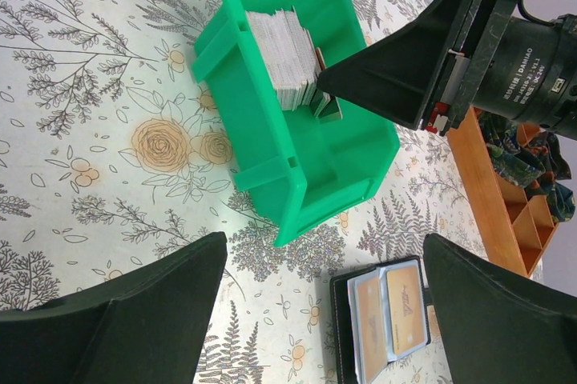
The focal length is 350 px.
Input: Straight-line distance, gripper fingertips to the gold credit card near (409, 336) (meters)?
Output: around 0.271 m
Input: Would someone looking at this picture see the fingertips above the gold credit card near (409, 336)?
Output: yes
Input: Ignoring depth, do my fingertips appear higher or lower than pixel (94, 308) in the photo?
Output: higher
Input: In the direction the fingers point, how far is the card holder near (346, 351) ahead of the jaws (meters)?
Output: around 0.006 m
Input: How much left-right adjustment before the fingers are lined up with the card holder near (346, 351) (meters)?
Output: right: 0.016 m
